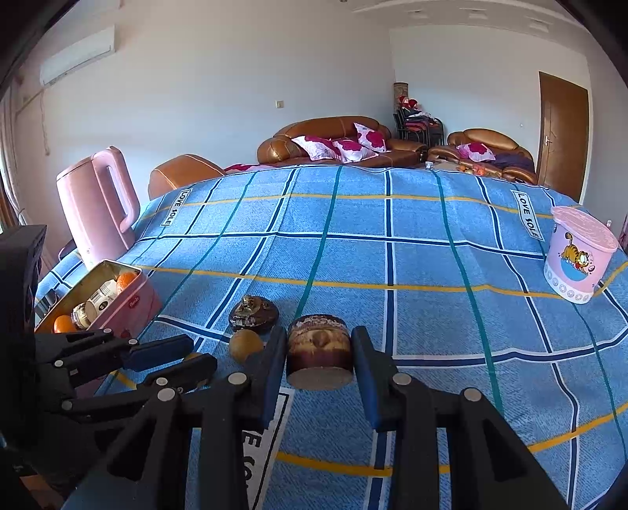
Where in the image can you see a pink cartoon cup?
[580, 255]

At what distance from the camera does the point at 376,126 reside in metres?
2.862

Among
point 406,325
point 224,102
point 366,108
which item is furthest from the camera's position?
point 366,108

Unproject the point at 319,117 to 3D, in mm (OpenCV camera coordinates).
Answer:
(35, -1948, 2634)

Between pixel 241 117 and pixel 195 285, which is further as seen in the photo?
pixel 241 117

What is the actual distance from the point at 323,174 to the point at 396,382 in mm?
344

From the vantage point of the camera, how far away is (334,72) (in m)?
2.434

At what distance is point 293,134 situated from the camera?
2.269 metres

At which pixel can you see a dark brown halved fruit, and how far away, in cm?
(319,350), 10.2 cm

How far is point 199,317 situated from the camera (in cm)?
20.8

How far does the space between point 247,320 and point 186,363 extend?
2.47 inches

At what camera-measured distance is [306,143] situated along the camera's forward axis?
209.5cm

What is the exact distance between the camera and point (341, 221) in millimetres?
302

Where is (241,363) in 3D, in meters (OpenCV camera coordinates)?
(-0.054, 0.067, 0.159)

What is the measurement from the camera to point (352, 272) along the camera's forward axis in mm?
238

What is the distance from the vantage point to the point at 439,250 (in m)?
0.248

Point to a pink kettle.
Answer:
(98, 200)

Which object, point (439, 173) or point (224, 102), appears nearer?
point (439, 173)

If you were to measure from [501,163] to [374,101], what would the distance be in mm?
2143

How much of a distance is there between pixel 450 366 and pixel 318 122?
2.906m
